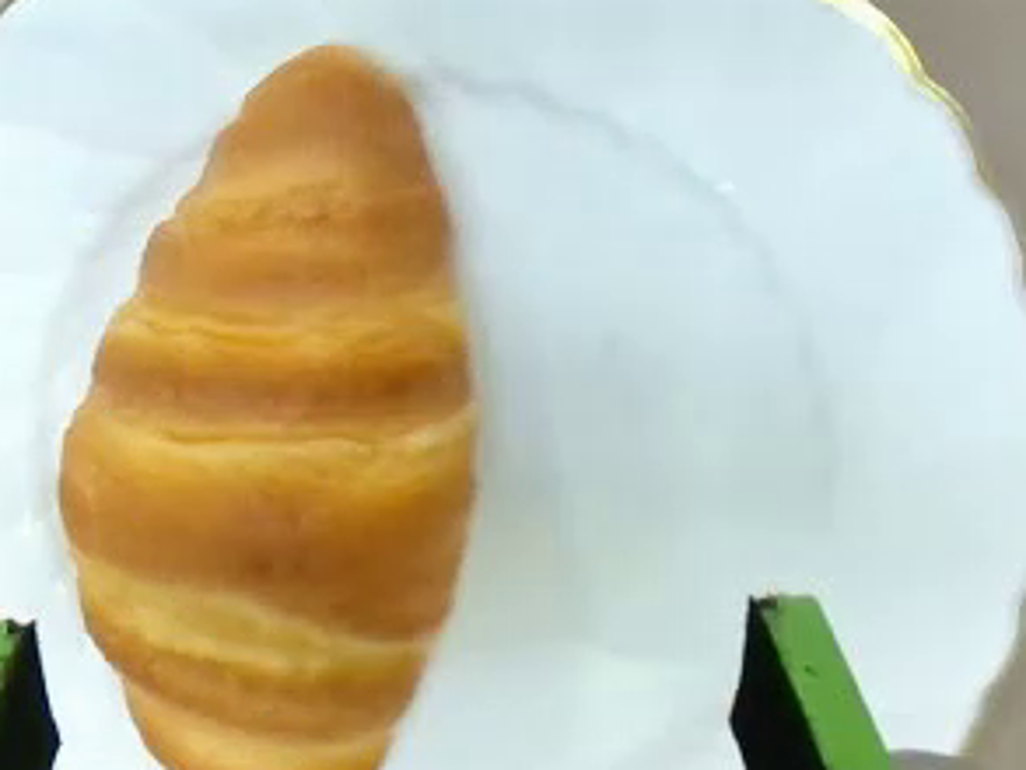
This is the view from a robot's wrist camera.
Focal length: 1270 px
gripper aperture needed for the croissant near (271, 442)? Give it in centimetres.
6.5
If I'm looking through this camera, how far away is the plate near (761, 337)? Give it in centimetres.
20.4
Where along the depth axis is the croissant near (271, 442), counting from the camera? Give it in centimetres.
18.8
